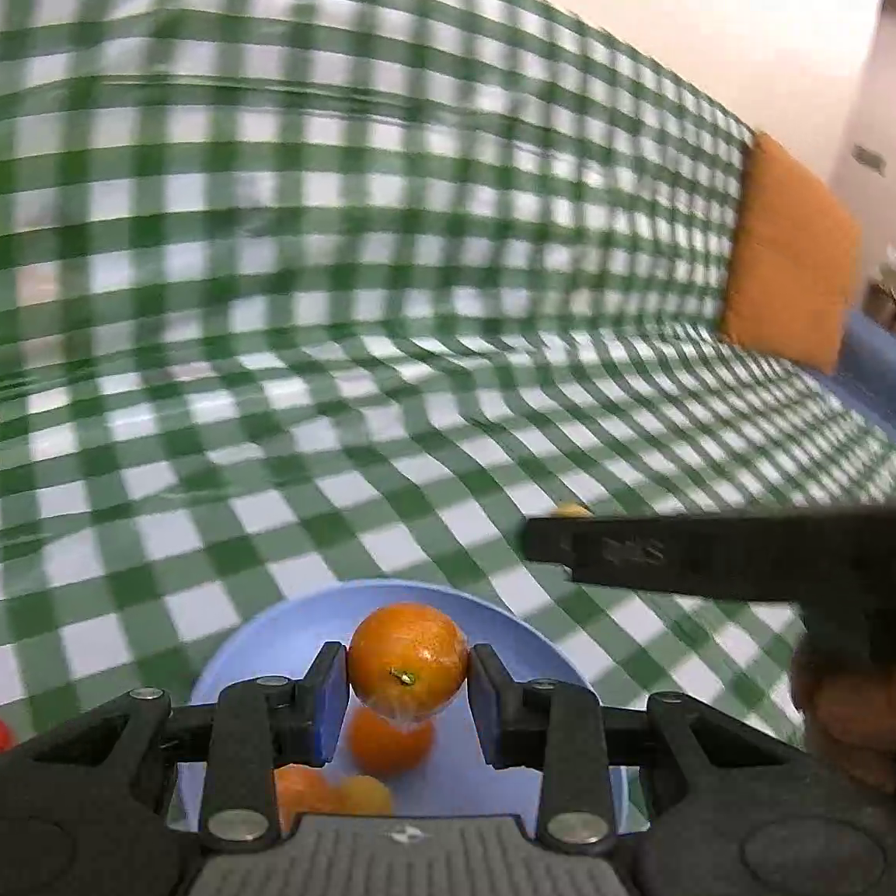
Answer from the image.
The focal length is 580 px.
Would a person carrying the small yellow fruit at 364,796 over to the green checked cloth at 195,312 have to move it toward the right or the left side of the photo? Format: JSON
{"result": "left"}

Does the bigger orange fruit at 407,652 measure under 7 centimeters across? Format: JSON
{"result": true}

hey, quick one: if someone slid the bigger orange fruit at 407,652 over to the blue plate at 281,642, would it be getting closer to the camera or farther from it? Format: JSON
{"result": "farther"}

Where the bigger orange fruit at 407,652 is the reference, is the green checked cloth at 195,312 right or left of it in the photo? Format: JSON
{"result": "left"}

Against the small yellow fruit at 364,796, is the blue plate at 281,642 down or up in the picture? Format: JSON
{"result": "up"}

To get to the green checked cloth at 195,312, what vertical direction in the photo does the bigger orange fruit at 407,652 need to move in? Format: JSON
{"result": "up"}

If a person carried the blue plate at 281,642 to the green checked cloth at 195,312, would they be moving it farther from the camera or closer to the camera? Format: JSON
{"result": "farther"}

